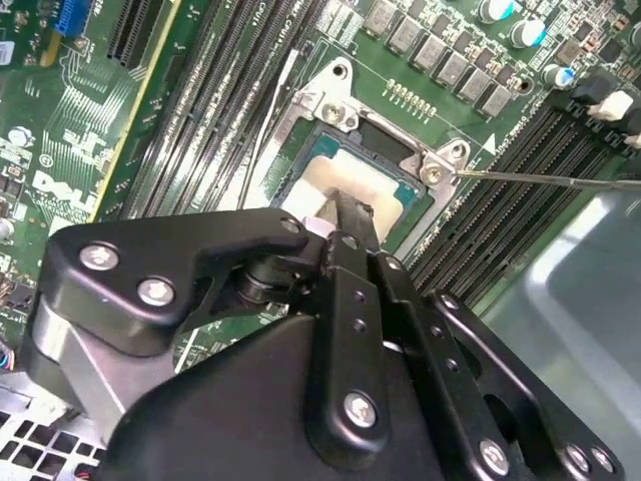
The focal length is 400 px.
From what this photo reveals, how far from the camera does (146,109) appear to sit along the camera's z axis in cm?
12.6

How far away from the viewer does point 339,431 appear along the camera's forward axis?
0.187ft

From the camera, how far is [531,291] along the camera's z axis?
0.178 metres

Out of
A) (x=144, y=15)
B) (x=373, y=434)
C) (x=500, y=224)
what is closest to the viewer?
(x=373, y=434)

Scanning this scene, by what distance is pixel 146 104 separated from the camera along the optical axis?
0.405 ft

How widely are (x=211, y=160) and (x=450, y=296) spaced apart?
102 mm

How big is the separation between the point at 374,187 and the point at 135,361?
0.114 meters

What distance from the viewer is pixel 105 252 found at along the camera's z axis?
0.070 m

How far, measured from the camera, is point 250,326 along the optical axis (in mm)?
197

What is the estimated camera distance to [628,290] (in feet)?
0.468

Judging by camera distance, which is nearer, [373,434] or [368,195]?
[373,434]

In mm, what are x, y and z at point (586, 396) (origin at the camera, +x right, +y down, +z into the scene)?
(92, 54, 135)

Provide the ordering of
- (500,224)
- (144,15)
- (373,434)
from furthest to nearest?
(500,224), (144,15), (373,434)

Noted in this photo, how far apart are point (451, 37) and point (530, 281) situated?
0.367 feet

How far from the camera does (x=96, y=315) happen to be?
6.4 centimetres

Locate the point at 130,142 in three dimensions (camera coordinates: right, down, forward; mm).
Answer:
(-61, -31, 128)

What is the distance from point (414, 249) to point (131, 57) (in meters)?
0.133

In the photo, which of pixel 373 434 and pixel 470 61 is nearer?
pixel 373 434

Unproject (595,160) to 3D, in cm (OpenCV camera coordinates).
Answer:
(11.1, -3.1, 15.7)

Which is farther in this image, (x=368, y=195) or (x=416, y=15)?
(x=368, y=195)

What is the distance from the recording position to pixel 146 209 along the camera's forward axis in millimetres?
164

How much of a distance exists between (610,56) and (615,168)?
45 millimetres

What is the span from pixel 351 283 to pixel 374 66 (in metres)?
0.089
